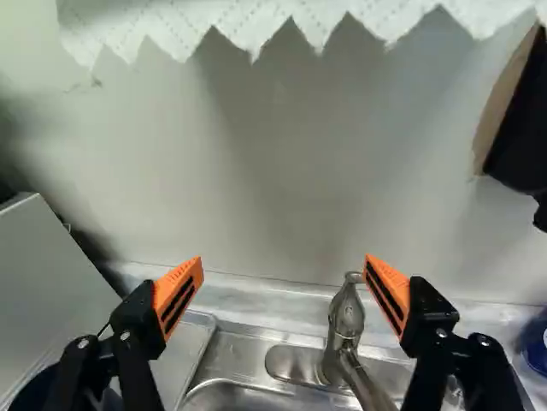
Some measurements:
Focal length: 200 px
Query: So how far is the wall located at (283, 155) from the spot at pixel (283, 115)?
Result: About 5.0 centimeters.
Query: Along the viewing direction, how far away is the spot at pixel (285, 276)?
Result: About 42.1 centimeters.
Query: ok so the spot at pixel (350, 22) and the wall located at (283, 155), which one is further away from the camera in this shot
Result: The wall located at (283, 155).
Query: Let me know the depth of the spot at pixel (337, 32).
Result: About 20.1 centimeters.
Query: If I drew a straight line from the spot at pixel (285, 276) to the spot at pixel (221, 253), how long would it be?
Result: About 13.9 centimeters.
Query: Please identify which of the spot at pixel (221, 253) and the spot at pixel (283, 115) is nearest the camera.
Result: The spot at pixel (283, 115).
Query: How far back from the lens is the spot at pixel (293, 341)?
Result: About 41.7 centimeters.
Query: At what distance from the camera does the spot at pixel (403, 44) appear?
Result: About 19.7 centimeters.
